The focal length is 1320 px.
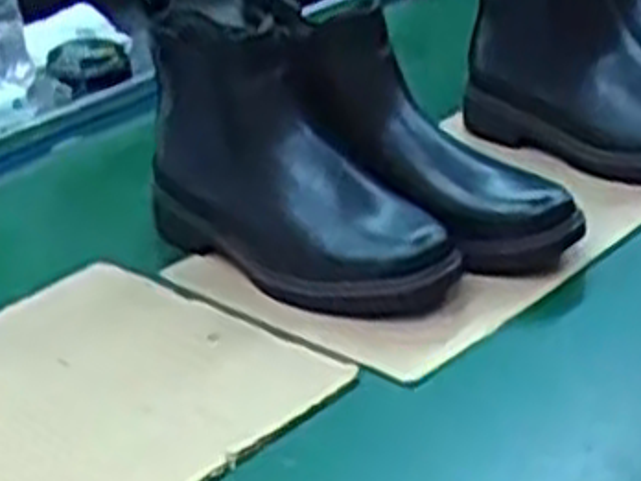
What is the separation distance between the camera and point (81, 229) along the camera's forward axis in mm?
1314

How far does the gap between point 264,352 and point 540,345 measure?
0.584 ft

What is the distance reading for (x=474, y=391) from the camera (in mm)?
770

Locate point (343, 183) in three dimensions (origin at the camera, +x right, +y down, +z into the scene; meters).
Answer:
(0.016, -0.039, 0.914)

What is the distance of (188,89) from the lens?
943 millimetres

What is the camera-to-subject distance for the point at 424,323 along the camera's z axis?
849 millimetres

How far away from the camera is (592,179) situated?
3.365ft

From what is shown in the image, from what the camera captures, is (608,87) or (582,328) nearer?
(582,328)

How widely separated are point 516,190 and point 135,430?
302 mm

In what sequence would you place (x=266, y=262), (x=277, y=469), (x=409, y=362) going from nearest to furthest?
(x=277, y=469) → (x=409, y=362) → (x=266, y=262)

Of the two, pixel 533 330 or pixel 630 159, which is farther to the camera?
pixel 630 159

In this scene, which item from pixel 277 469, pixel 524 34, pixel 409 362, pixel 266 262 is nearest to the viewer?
pixel 277 469

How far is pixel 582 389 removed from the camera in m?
0.775

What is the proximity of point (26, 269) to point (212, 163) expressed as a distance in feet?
1.571

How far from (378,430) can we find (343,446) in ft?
0.092

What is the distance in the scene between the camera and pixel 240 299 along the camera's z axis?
35.86 inches

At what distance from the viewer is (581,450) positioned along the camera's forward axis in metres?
0.728

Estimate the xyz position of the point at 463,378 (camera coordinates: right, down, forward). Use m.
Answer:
(0.085, 0.083, 0.788)

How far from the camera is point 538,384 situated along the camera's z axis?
0.781 meters

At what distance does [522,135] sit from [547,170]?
4.8 cm

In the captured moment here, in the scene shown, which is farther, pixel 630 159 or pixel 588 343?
pixel 630 159

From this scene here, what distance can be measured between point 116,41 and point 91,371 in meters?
0.498

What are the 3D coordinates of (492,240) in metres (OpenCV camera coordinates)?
(0.116, 0.000, 0.890)
